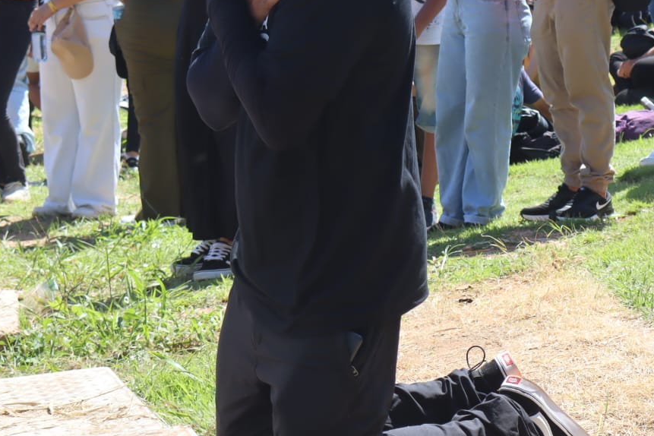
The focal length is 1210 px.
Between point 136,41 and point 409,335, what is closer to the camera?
point 409,335

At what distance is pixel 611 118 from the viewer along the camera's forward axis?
5.97 m

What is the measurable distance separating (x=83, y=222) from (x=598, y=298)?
4.07m

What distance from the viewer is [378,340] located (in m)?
2.97

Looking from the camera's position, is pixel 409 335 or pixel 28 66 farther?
pixel 28 66

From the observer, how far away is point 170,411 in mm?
4019

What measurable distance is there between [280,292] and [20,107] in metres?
7.21

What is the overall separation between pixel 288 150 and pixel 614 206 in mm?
3819

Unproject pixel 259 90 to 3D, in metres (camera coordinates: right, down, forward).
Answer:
(-0.15, -0.28, 2.71)

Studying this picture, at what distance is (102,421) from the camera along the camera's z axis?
3824 millimetres

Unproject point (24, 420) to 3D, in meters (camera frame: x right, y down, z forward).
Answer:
(-0.93, 0.63, 3.91)

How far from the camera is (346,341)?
9.48 ft

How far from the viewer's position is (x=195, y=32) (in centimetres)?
557

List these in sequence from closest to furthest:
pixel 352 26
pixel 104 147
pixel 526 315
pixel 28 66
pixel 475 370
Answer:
pixel 352 26 < pixel 475 370 < pixel 526 315 < pixel 104 147 < pixel 28 66

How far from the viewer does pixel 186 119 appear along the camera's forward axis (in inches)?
224

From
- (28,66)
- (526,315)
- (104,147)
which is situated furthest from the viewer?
(28,66)

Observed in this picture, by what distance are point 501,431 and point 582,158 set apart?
3138mm

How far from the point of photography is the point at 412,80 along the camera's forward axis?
9.64ft

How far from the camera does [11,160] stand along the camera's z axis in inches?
355

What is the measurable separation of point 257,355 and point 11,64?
20.2 feet

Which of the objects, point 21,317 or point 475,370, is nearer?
point 475,370

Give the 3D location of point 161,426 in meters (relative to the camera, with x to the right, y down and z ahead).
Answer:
(-0.49, 0.62, 3.71)

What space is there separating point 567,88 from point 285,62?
354 centimetres
